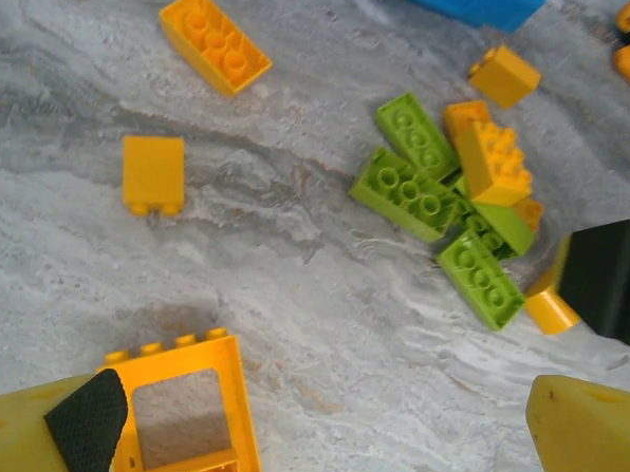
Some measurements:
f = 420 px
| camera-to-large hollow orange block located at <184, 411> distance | 21.8 cm. |
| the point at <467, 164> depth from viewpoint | 26.0 cm. |
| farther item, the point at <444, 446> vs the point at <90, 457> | The point at <444, 446>. |
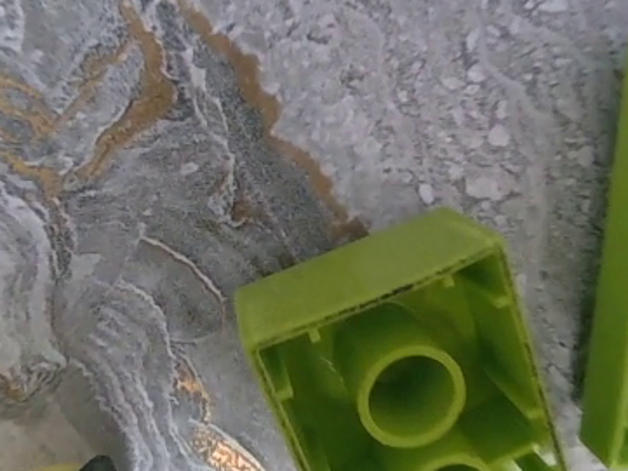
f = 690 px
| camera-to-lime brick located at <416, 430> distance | 8.4 cm. |
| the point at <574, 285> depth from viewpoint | 10.5 cm. |
